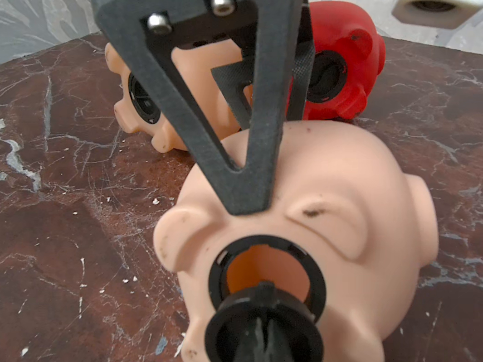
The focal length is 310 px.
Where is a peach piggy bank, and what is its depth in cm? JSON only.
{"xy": [343, 239], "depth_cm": 10.3}
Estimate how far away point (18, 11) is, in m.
0.563
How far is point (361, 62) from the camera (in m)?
0.263
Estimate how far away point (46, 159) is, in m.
0.305
